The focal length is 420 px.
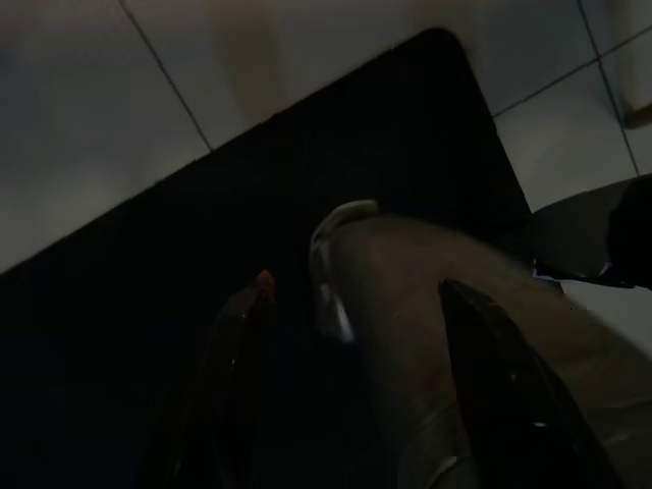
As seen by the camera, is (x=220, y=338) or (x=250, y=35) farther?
(x=250, y=35)

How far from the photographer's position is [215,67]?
55.5 centimetres

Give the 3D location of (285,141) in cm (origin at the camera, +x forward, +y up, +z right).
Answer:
(56.0, 13.7, -5.9)

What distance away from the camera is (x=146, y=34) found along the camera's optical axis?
54.3 cm

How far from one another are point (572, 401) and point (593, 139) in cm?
65.7

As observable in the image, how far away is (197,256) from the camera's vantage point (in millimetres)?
567

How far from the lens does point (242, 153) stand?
0.557m

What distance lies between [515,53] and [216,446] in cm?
65.2

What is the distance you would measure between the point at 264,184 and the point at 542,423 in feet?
1.710

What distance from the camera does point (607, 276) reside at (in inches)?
12.37

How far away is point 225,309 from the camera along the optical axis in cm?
8.8

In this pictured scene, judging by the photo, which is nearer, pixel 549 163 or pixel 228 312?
pixel 228 312

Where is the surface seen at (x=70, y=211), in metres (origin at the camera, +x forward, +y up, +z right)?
(0.557, 0.042, -0.348)

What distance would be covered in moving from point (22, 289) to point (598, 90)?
0.852 m

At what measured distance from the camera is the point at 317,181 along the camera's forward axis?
1.855ft

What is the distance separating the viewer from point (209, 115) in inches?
22.10

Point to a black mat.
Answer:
[154, 307]
